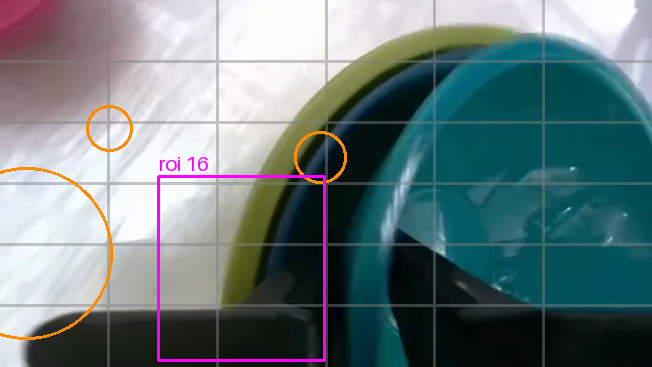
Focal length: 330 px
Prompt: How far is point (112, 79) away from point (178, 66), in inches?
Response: 1.2

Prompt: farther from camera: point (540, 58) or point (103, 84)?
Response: point (103, 84)

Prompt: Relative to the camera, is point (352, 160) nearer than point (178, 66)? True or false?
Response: True

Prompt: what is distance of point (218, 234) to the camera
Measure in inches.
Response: 6.1

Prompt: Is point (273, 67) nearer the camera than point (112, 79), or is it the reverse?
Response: point (112, 79)

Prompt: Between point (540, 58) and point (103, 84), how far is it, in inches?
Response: 6.9

